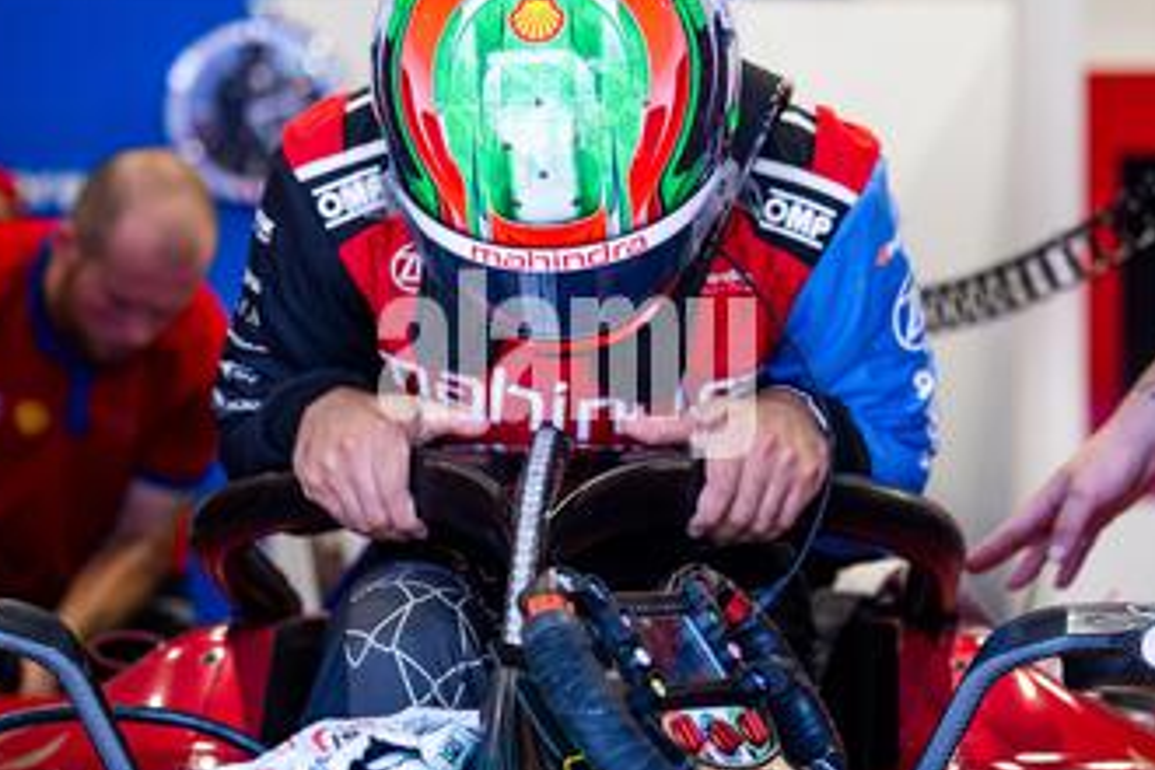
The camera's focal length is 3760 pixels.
Operator: The racing helmet at x=558, y=99 nearer to the lens than the racing suit at x=369, y=337?
Robot: Yes
Operator: Can you tell how far the race car driver at x=561, y=264 is from the camera, in meters?
Robot: 2.56
Operator: Depth of the red team shirt at x=5, y=421 from the viewer, in meters?
Robot: 4.98
Operator: How far are the spot at pixel x=530, y=754 and the race car driver at x=561, y=264 from each other, in meters?
Robot: 0.39
